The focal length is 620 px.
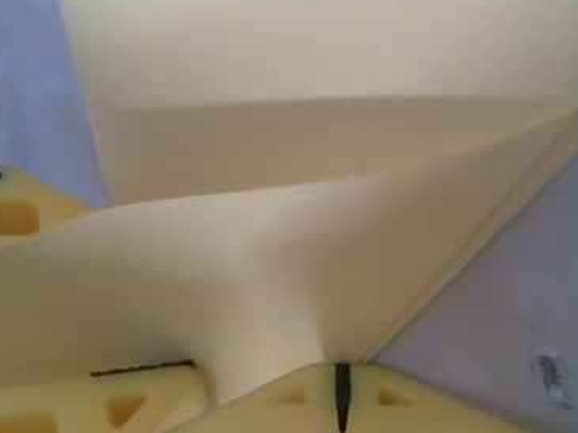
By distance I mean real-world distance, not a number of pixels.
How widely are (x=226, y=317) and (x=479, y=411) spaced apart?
4.0 cm

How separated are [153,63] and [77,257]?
0.035 m

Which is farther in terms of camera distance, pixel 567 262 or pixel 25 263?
pixel 25 263

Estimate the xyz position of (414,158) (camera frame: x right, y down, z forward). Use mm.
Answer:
(15, -7, 75)

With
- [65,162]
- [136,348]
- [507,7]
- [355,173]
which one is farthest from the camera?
[65,162]

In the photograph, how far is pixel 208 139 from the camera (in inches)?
4.05

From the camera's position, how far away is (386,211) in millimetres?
78

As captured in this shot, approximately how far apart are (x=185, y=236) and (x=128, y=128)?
3.6 centimetres

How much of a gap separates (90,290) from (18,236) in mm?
17

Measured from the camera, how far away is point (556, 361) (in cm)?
7.1

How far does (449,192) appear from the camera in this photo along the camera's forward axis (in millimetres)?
72

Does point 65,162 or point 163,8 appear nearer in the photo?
point 163,8

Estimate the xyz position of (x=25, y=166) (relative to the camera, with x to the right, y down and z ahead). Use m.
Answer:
(-0.065, -0.013, 0.158)

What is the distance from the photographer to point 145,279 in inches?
3.94

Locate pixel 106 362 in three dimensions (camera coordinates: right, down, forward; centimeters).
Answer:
(-3.0, 2.4, 10.9)

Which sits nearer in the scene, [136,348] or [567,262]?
[567,262]

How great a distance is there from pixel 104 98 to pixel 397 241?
7.1 centimetres

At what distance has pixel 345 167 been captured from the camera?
83 mm

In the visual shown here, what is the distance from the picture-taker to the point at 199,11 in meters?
0.095

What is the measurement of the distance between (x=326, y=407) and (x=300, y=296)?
0.055 ft

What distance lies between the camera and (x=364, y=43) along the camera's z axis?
0.075m

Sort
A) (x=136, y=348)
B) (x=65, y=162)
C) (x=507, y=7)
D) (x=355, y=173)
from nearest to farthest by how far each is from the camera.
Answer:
(x=507, y=7) < (x=355, y=173) < (x=136, y=348) < (x=65, y=162)

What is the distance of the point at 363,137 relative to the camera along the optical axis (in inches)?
3.14
